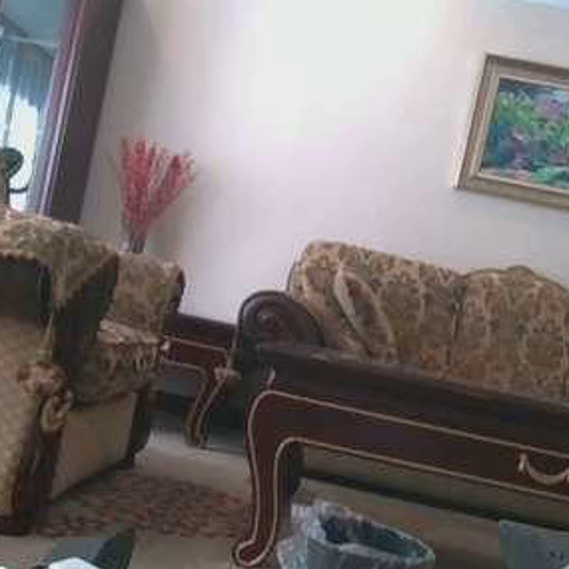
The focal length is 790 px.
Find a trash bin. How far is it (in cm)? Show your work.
Pixel: (340, 558)
Edges: (278, 552), (432, 552)
Apparent size = 432 - 278 = 154 px
Physical size: about 24.5 cm
Depth = focal length * physical size / apparent size = 790 * 24.5 / 154 = 125.7 cm
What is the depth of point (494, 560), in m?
2.35
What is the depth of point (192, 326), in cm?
306.0
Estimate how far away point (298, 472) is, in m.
2.47
